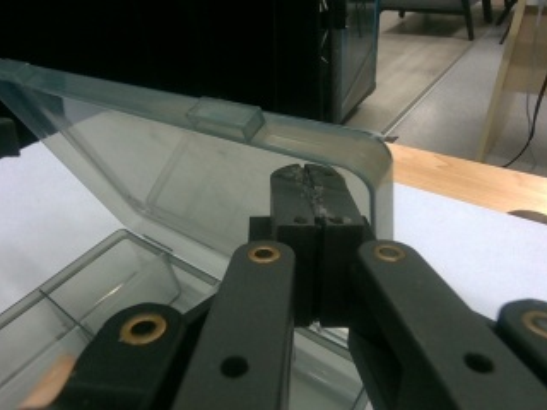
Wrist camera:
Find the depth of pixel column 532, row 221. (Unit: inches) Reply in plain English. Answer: Estimated at 12.4in.
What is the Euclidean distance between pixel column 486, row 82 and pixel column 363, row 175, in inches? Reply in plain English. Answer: Straight line: 98.1in.
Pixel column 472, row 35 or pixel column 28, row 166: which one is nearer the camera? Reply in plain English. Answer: Pixel column 28, row 166 is nearer.
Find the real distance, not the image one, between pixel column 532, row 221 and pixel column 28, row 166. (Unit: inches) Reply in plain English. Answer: I get 21.2in.
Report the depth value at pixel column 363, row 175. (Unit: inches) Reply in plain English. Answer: Pixel column 363, row 175 sits about 3.7in away.
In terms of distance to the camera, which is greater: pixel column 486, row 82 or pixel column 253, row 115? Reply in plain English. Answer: Pixel column 486, row 82 is the more distant one.
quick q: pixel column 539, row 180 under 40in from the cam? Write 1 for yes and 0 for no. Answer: 1
